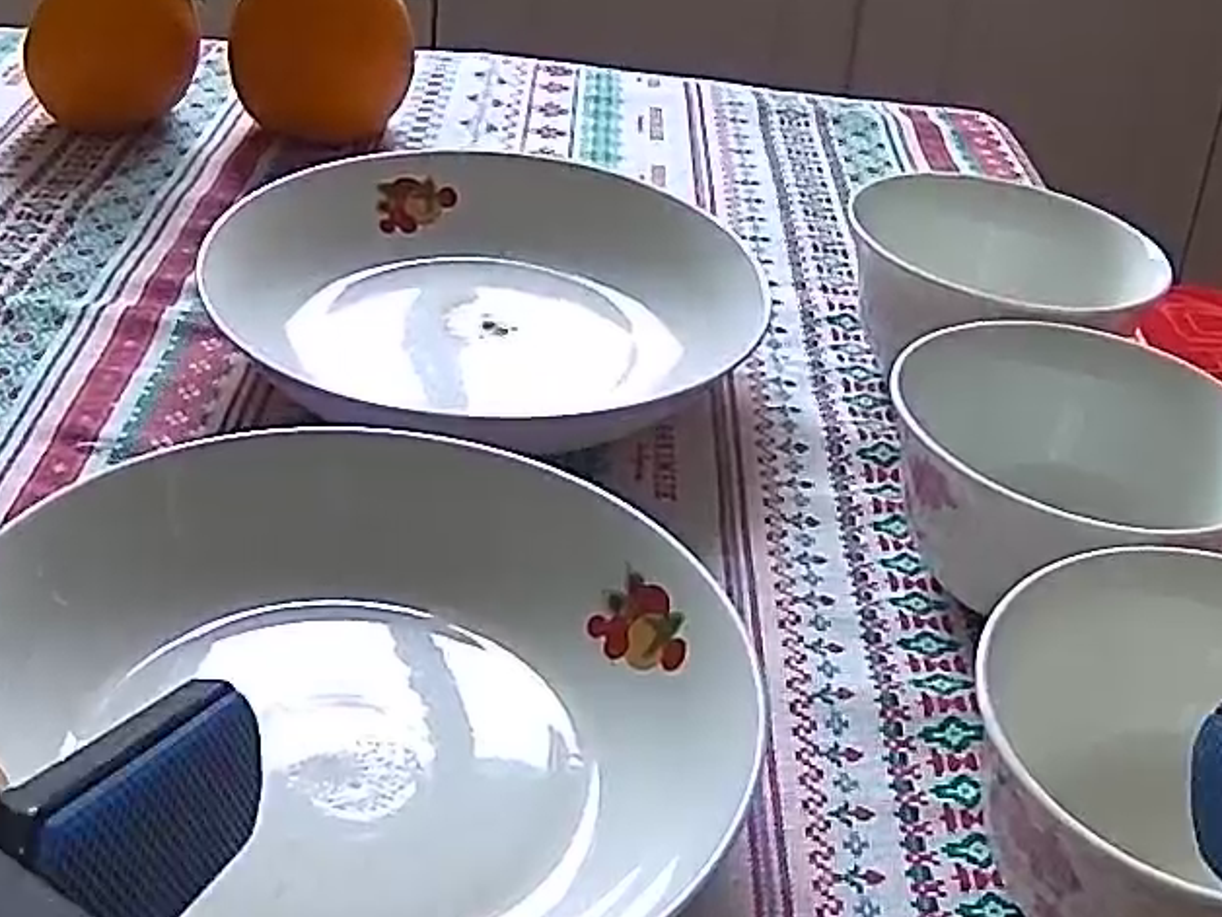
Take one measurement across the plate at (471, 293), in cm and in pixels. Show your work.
Actual size ≈ 18.0 cm
Edge pixels: (204, 249), (756, 341)
Size in the image = sqrt((756 - 204)^2 + (341 - 249)^2) = 560 px
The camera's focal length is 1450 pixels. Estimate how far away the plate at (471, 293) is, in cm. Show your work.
Depth = focal length * actual size / size in the image = 1450 * 18.0 / 560 = 46.6 cm
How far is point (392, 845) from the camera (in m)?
0.284
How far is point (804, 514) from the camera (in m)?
0.417
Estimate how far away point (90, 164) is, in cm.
56.3
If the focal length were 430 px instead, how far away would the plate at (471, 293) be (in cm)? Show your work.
Depth = focal length * actual size / size in the image = 430 * 18.0 / 560 = 13.8 cm
